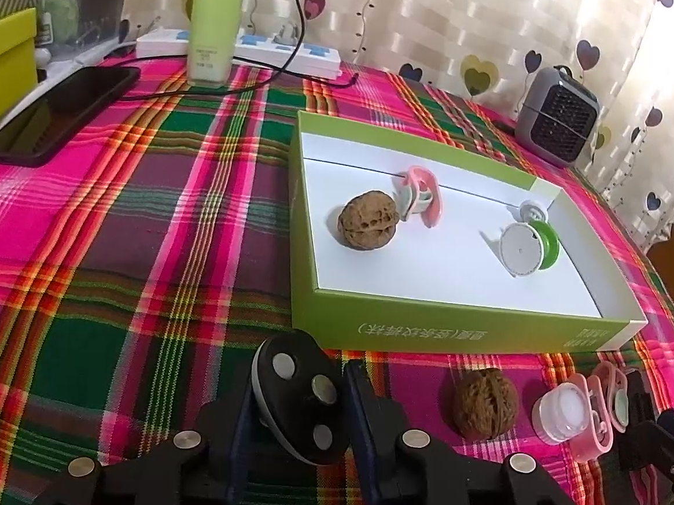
Which way the plaid cloth @ [65, 308] moves to reach the green bottle, left or right in the image: right.
From the camera's view, relative to the plaid cloth @ [65, 308], the walnut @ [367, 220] is on the right.
the depth move for the green box @ [335, 154] to reach the plaid cloth @ [65, 308], relative to the camera, is closer
depth from camera, the green bottle vs the plaid cloth @ [65, 308]: farther
The green box @ [335, 154], as compared with the plaid cloth @ [65, 308], is found further to the right in the image.
Sliding the green bottle over to the walnut would move it in the image in this vertical direction: down.
In image terms, the vertical direction the plaid cloth @ [65, 308] must move to reach the green bottle is up.
For the green box @ [335, 154] versus the plaid cloth @ [65, 308] in the camera frame, the vertical direction is up.
